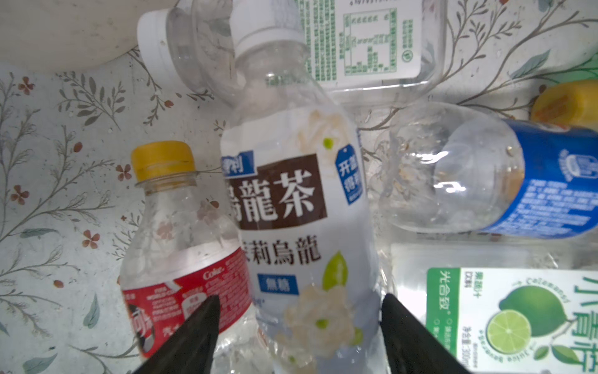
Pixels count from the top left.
Comparing how far the surface at (240, 154) and the surface at (539, 114) are from the camera, the nearer is the surface at (240, 154).
Comparing how far the surface at (187, 124) and the tea bottle at (291, 200) are from the camera, the nearer is the tea bottle at (291, 200).
Along the camera's viewing axis, the surface at (309, 112) is 7.2 cm out.
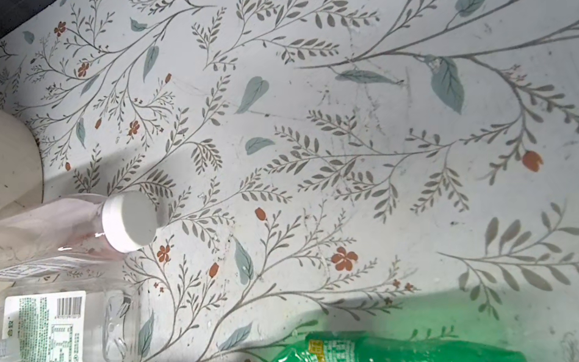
Comparing how far the surface at (532, 343) and the surface at (357, 213) are from the camera, the nearer is the surface at (532, 343).
Comparing how far the surface at (575, 158) and the surface at (212, 219) are from the camera, the nearer is the surface at (575, 158).
Along the camera's viewing axis, the surface at (2, 122) is 37.1 cm out.
